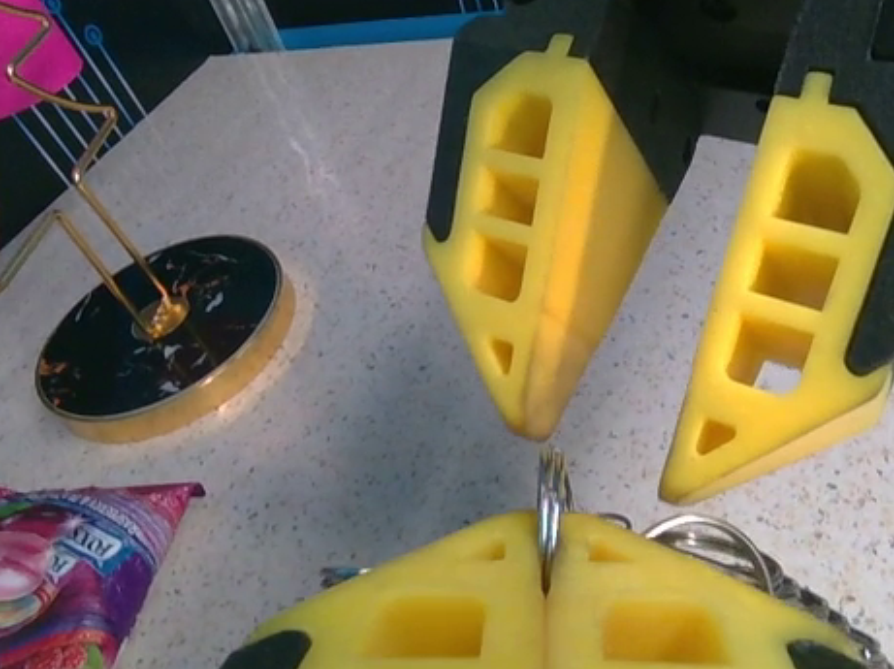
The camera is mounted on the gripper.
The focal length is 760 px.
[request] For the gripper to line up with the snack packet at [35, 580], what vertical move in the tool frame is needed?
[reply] Down: 19.1 centimetres.
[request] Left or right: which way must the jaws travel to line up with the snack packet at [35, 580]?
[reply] Left.
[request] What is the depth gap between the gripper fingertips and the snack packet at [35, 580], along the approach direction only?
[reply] About 15.8 centimetres.
